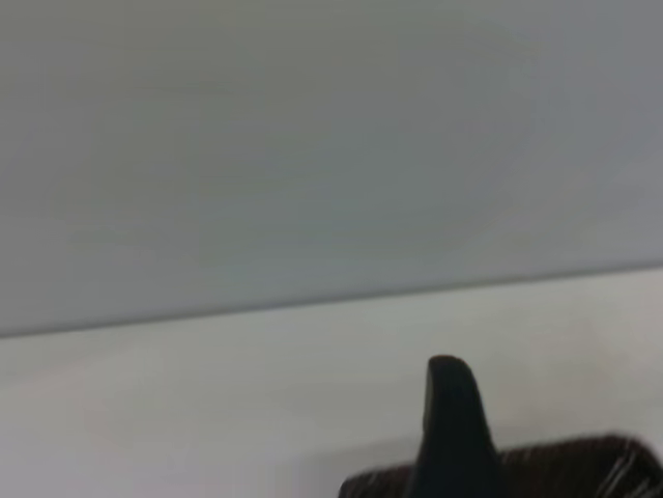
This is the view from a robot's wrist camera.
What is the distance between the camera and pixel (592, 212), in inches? Roughly 30.8 in from the viewpoint.
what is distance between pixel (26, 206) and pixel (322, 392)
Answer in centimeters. Around 35.8 cm, point to point.
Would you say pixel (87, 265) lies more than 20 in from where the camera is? yes
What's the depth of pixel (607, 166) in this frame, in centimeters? Approximately 72.9 cm.
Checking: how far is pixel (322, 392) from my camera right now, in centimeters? Looks like 71.2 cm.
